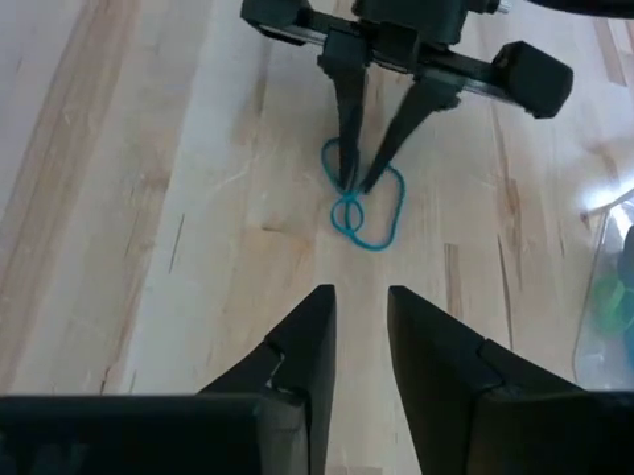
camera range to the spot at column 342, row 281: 256 millimetres
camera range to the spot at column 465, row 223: 296 millimetres
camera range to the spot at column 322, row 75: 314 millimetres
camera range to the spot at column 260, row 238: 252 millimetres
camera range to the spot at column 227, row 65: 294 millimetres
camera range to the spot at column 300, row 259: 254 millimetres
